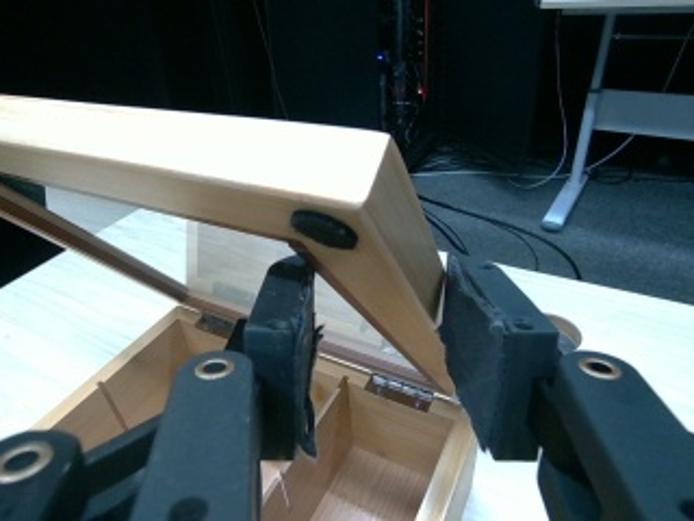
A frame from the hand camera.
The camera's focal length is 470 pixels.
The depth of the spot at pixel column 590, row 224 exceeds that of the spot at pixel column 287, row 376 by 1.69 metres.
Measured from the camera, the farther of the spot at pixel column 688, row 183 and the spot at pixel column 374, row 100 is the spot at pixel column 688, row 183.
In the real scene, the spot at pixel column 590, row 224 and the spot at pixel column 20, row 420 are separated by 1.84 metres, point to point.
